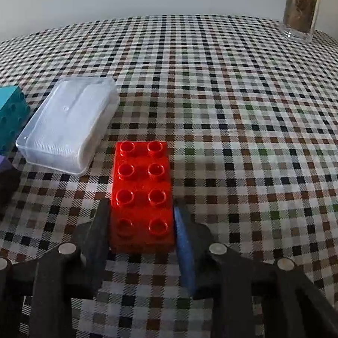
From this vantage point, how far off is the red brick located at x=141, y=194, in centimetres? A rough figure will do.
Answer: Estimated at 11 centimetres.
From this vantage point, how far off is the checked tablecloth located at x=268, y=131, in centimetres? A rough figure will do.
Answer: Estimated at 16 centimetres.
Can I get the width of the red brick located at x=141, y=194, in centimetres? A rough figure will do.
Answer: 3 centimetres wide.
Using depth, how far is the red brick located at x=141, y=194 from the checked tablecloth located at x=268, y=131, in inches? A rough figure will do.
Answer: Looks like 5 inches.
